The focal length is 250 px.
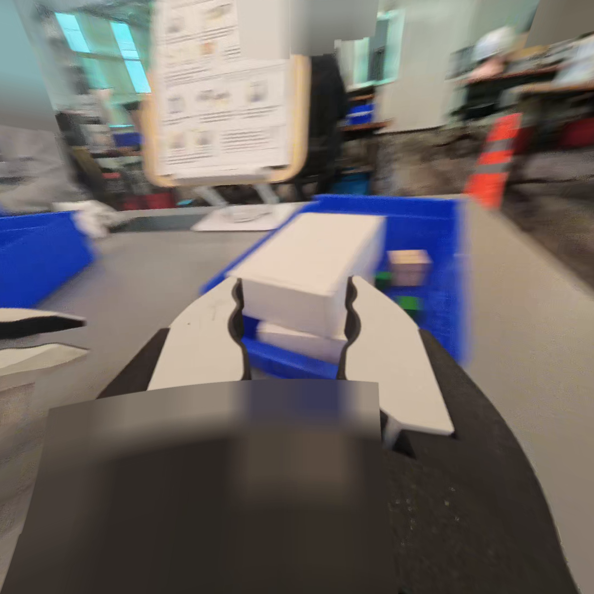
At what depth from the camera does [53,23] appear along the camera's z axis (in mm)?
813

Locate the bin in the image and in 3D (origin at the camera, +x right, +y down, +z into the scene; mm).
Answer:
[418,225], at (192, -114, 396)

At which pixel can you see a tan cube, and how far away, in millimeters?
[408, 266], 344 millimeters

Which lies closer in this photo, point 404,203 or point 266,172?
point 404,203

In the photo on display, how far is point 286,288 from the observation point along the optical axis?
8.46 inches

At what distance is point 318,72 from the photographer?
1452mm

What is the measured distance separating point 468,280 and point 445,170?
3573 mm

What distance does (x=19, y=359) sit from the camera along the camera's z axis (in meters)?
0.165

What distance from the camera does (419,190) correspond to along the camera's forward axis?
2.655m

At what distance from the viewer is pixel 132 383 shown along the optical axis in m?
0.070

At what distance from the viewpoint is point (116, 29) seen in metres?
4.528

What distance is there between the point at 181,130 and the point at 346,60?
296.4 cm

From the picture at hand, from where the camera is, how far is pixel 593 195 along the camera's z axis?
2102 mm

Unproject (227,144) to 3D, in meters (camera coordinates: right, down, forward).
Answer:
(-0.139, -0.303, 0.496)

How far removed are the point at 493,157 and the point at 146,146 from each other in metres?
1.828

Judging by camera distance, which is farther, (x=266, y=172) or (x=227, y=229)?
(x=227, y=229)

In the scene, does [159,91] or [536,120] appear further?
[536,120]

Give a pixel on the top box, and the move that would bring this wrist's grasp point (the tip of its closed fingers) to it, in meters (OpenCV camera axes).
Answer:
(308, 254), offset (0.013, -0.033, 0.105)

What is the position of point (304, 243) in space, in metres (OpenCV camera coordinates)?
(0.008, -0.058, 0.267)

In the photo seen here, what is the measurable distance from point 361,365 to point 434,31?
6.667m
